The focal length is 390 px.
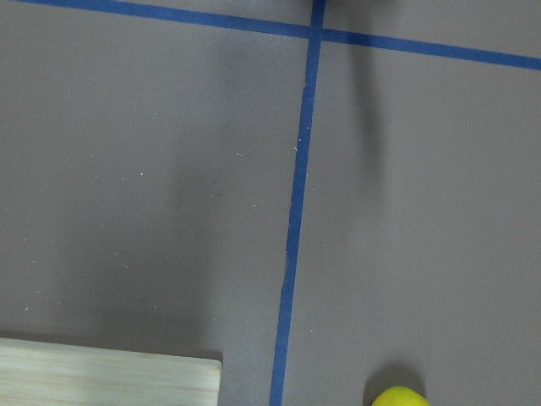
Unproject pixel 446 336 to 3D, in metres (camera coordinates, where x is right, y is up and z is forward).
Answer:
(0.143, -0.110, 0.318)

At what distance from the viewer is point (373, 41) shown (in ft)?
1.039

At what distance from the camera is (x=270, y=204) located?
311 millimetres

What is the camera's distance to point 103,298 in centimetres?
30.3

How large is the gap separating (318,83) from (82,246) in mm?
226

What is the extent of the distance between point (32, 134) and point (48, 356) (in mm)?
168

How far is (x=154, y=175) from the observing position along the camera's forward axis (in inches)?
12.08

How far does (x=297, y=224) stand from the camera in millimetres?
312

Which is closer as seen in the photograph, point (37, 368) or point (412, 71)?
point (37, 368)

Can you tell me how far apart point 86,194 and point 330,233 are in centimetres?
19.4

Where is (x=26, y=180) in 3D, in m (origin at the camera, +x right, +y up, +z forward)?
(-0.189, 0.016, 0.301)

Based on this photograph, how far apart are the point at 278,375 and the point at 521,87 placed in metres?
0.309

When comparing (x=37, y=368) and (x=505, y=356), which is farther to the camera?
(x=505, y=356)

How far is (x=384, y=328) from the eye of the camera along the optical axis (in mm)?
315

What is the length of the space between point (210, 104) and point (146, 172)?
73 mm

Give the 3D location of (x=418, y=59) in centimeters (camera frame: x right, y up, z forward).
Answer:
(12.0, 11.6, 31.9)

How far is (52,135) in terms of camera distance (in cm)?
30.3

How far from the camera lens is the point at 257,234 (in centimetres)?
31.1

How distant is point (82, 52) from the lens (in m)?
0.304

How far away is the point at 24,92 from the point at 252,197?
0.635ft
